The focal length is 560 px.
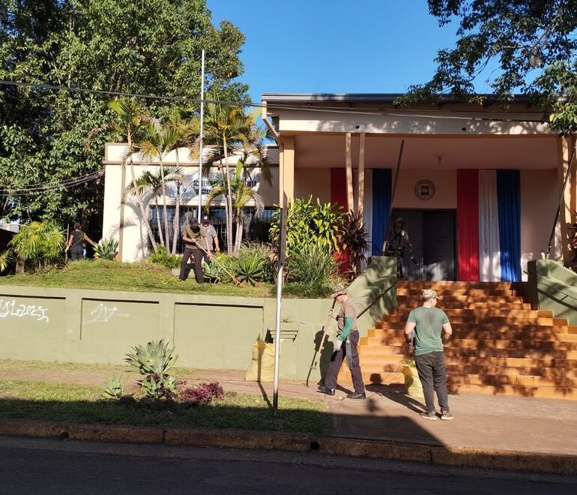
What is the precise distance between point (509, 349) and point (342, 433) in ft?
15.7

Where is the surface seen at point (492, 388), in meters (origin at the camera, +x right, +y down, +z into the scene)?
(3.20, 2.21, 8.80)

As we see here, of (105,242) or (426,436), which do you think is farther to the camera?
(105,242)

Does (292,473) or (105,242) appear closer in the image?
(292,473)

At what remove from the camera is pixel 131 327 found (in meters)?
10.4

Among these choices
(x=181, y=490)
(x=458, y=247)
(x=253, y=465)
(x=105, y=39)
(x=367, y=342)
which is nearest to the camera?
(x=181, y=490)

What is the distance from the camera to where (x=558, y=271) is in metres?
11.0

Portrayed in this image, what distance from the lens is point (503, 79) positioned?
432 inches

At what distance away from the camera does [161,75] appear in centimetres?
2225

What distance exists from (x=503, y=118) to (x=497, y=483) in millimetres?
9465

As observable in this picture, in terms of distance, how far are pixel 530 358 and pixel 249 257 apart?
5.96 meters

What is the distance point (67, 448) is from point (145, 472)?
1206mm

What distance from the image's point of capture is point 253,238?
17344 millimetres

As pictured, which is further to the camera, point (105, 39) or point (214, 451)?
point (105, 39)

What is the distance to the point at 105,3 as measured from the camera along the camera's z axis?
19.9 m

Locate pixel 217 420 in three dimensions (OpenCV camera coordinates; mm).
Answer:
(-803, 1958, 6359)

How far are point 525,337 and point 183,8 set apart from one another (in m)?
20.4

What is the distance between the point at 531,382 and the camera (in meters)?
8.94

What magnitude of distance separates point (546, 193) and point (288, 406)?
1195 cm

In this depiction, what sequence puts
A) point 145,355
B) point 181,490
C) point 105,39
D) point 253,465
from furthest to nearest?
1. point 105,39
2. point 145,355
3. point 253,465
4. point 181,490

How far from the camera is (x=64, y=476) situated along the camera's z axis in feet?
15.9

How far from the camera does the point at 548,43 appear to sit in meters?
11.2

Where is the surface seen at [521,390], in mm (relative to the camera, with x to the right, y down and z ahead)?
(3642, 2234, 8781)
